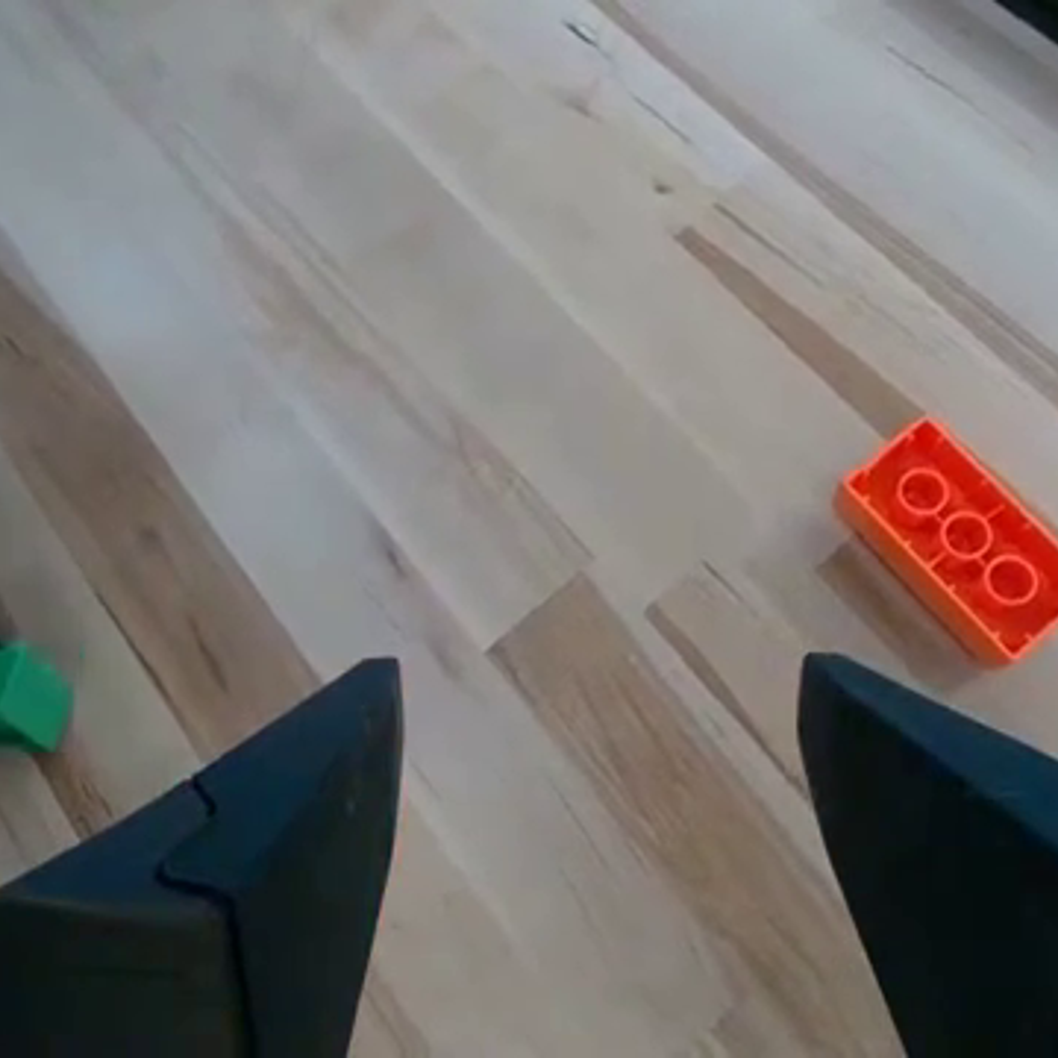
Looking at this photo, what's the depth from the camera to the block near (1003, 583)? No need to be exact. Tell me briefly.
26 cm or so.
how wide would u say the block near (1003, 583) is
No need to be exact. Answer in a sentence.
It measures about 4 cm.
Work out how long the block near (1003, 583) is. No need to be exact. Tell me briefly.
around 6 cm
